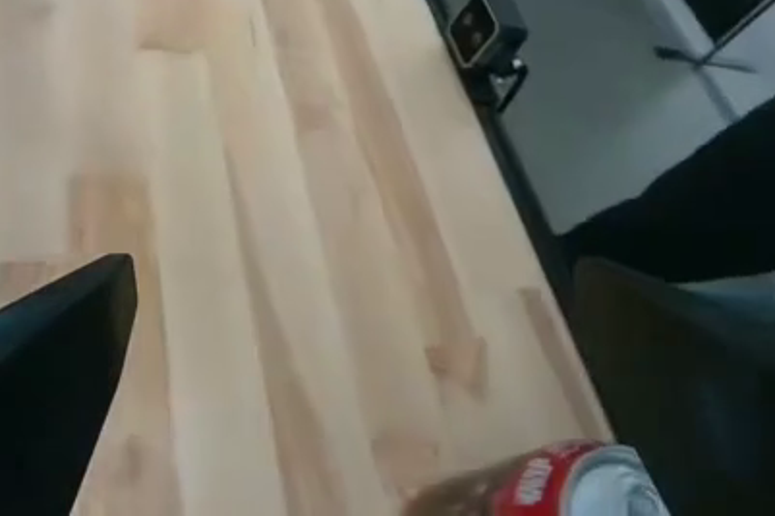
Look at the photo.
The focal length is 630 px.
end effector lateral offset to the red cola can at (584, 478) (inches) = right: 3.1
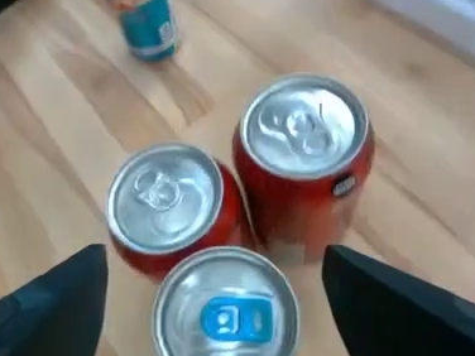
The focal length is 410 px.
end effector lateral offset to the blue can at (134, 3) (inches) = left: 2.1
